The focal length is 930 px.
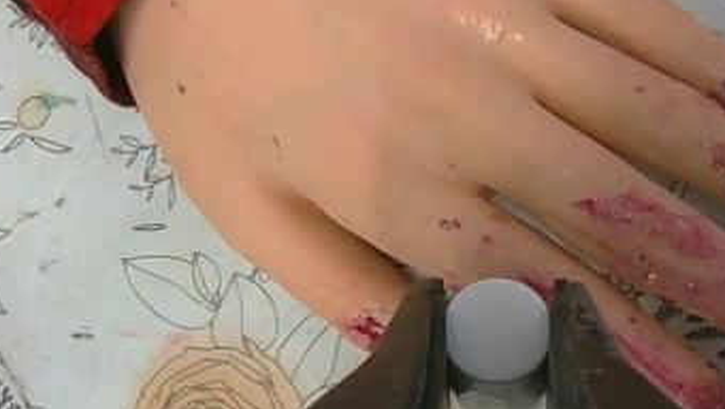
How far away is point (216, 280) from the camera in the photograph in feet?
0.69

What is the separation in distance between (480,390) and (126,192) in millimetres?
119

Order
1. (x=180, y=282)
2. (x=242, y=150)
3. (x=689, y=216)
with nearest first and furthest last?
(x=689, y=216)
(x=242, y=150)
(x=180, y=282)

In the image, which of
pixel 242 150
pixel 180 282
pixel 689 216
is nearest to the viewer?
pixel 689 216

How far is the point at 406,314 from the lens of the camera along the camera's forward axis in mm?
129

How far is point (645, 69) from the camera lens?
6.26 inches

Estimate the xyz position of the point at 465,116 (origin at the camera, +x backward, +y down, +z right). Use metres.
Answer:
(-0.159, -0.015, 0.018)

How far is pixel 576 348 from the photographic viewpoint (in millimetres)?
110

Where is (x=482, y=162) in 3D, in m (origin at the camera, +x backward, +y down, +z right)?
(-0.160, -0.007, 0.021)

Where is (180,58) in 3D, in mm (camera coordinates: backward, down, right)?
(-178, -27, -33)

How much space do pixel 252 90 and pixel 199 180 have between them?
26mm

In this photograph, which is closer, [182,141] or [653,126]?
[653,126]

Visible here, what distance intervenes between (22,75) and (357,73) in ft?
0.35

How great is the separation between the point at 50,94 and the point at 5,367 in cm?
6.4

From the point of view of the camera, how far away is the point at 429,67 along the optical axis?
0.16 m

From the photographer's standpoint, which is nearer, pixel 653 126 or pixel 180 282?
pixel 653 126

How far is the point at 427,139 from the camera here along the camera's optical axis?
0.529 ft

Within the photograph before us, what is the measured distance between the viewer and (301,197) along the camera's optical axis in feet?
0.59

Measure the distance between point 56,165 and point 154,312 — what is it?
0.04 metres

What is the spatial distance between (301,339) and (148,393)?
0.122ft

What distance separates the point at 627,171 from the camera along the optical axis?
156 millimetres

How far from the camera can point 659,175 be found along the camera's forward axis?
6.59 inches
